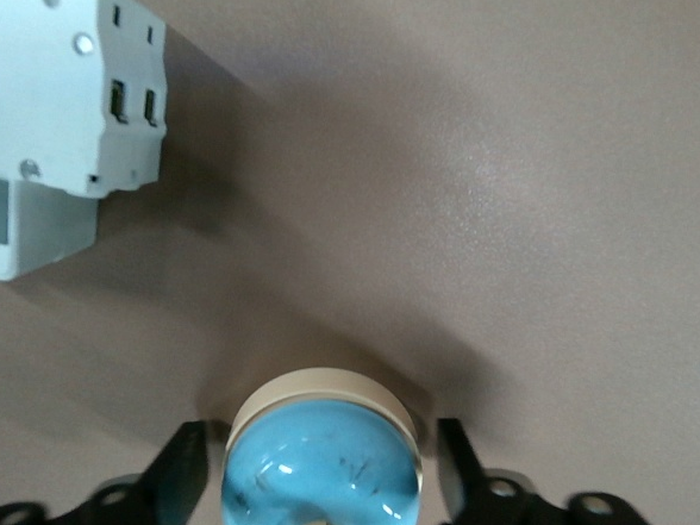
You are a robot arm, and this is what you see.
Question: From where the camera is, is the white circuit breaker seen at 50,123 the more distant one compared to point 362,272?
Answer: Nope

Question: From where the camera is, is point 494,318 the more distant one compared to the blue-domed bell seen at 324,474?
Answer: Yep

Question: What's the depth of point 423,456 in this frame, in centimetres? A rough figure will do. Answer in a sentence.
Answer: Looking through the camera, point 423,456 is about 16 centimetres away.

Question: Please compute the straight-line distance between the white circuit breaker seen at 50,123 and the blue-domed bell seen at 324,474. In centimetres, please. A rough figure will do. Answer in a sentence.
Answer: Measured in 3D, the distance from the white circuit breaker seen at 50,123 to the blue-domed bell seen at 324,474 is 10 centimetres.

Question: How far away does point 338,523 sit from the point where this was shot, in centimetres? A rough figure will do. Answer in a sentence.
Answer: Point 338,523 has a depth from the camera of 12 centimetres.

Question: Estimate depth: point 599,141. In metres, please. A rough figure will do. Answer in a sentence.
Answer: From the lens, point 599,141 is about 0.13 metres away.

